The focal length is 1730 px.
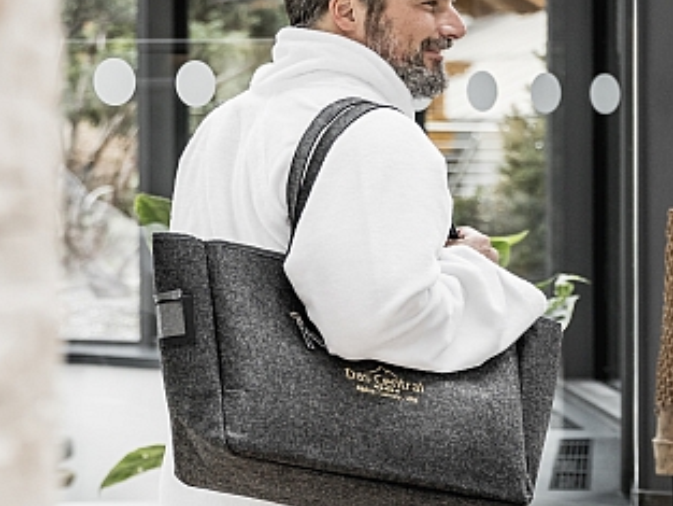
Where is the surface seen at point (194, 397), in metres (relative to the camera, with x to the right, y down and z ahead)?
(-0.15, 0.15, 1.85)

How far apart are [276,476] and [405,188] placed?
0.34 metres

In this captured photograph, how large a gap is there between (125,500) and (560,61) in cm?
116

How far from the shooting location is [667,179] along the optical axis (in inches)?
133

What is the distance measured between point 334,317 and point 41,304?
152cm

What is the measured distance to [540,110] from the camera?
3286mm

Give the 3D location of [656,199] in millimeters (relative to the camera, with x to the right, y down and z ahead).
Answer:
(627, -105, 3389)

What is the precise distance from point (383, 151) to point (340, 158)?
0.05 meters

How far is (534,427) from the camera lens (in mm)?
2098

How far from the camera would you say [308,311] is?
6.24ft

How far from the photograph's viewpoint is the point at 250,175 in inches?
78.3

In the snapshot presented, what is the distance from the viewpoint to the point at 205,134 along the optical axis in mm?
2114

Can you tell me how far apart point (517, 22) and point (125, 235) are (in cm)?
85

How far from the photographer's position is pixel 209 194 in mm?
2044

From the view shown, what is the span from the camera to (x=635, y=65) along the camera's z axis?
11.1 feet

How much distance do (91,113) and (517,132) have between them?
2.64 ft

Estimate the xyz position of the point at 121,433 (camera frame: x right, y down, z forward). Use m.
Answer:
(-0.38, 0.32, 3.07)

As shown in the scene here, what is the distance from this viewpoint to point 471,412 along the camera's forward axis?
1957 millimetres
